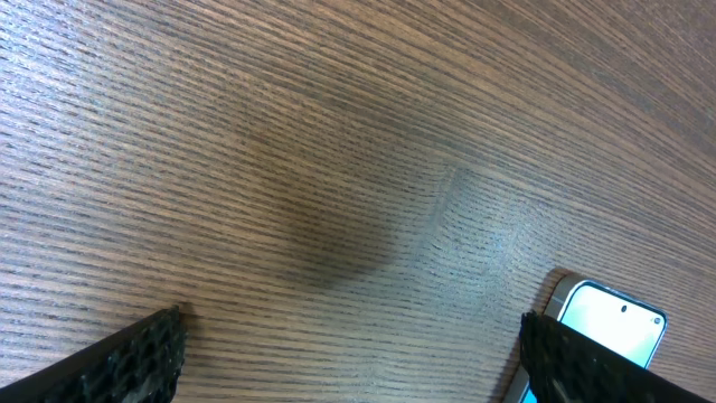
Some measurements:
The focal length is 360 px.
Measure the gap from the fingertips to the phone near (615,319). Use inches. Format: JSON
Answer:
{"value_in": 5.1}
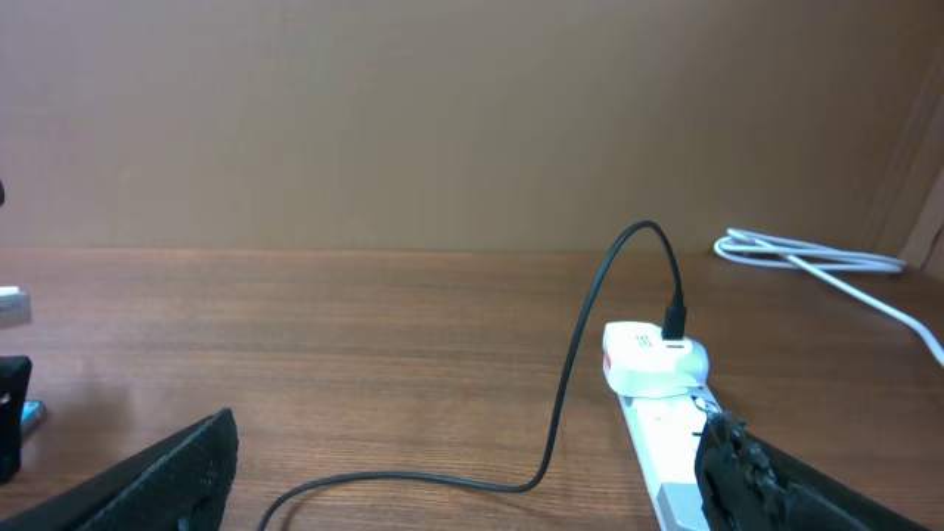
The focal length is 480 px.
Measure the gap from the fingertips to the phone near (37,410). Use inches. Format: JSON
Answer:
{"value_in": 16.8}
